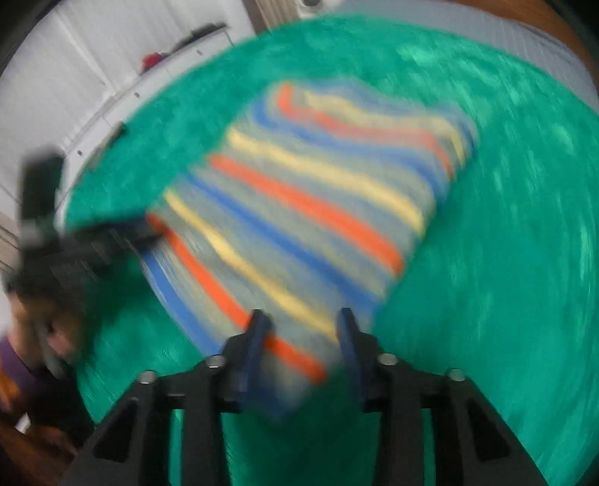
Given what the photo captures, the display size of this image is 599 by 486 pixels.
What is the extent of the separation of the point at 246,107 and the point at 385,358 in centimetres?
27.5

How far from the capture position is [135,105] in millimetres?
1168

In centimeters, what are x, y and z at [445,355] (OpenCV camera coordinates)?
(6.9, 5.2, 8.7)

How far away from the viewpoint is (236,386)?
0.065m

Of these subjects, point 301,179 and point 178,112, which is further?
point 178,112

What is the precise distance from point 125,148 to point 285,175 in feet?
1.181

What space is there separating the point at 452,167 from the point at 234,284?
0.524 ft

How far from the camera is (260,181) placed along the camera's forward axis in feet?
0.527

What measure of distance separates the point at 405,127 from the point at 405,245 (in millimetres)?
100

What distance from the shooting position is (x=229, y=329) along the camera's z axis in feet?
0.378

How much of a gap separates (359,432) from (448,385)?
5.3cm

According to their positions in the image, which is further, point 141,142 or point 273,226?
point 141,142

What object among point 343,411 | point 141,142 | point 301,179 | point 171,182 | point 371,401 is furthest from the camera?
point 141,142

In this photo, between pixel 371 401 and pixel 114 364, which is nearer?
pixel 371 401

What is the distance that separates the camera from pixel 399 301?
0.346ft

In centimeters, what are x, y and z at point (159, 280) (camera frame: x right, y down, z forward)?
(-9.5, 2.4, 13.9)

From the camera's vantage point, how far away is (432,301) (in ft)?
0.331

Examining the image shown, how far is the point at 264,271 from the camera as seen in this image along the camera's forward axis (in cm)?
12.7

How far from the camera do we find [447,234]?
115mm

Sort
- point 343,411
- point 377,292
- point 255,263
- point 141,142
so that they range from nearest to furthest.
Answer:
point 343,411 → point 377,292 → point 255,263 → point 141,142

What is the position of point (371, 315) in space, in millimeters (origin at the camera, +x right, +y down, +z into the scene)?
(34, 35, 105)

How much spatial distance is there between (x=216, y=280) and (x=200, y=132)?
0.648ft

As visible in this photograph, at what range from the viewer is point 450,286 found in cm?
10.2
